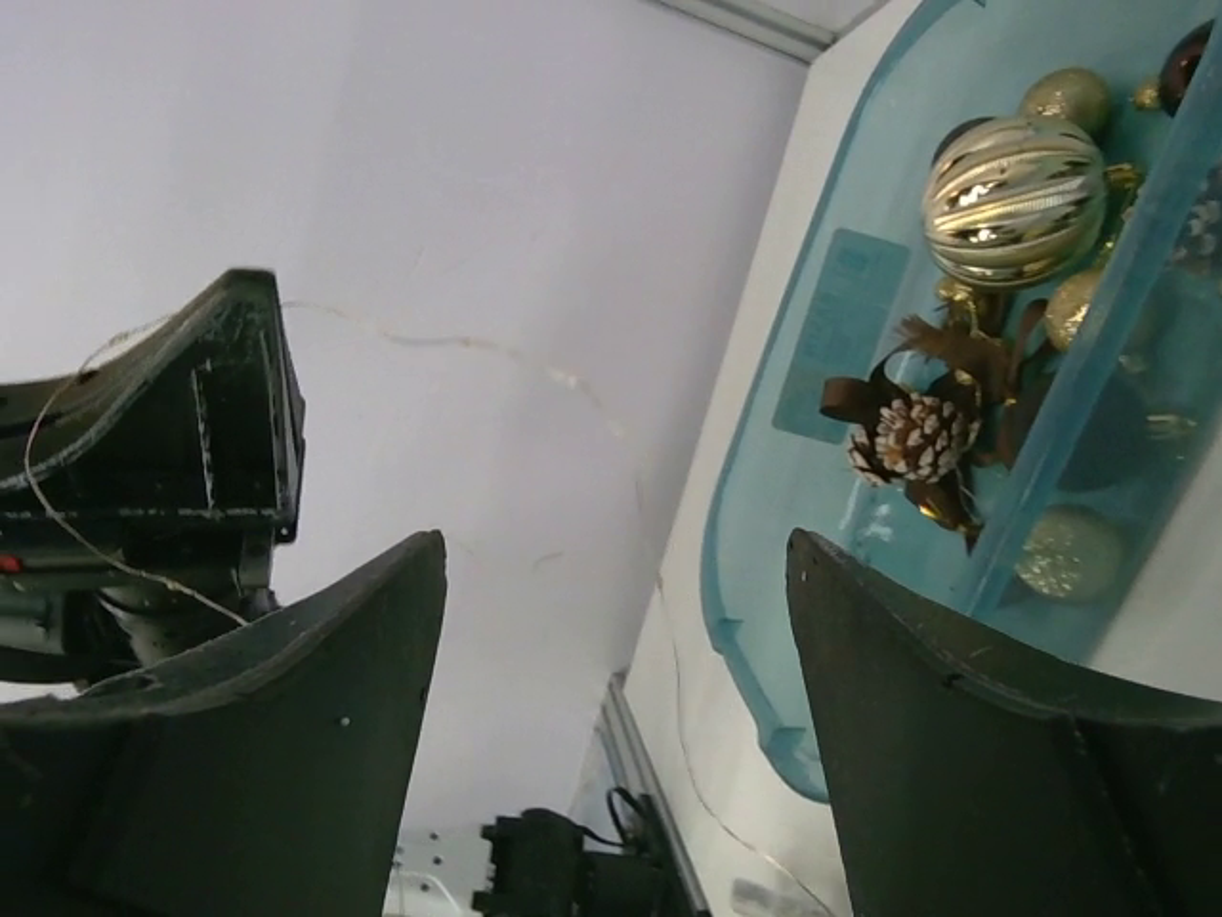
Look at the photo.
Along the image's vertical axis, the pinecone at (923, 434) is displaced from the gold ball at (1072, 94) in this direction: down.
To sit at the horizontal centre of the frame, the pinecone should move left.
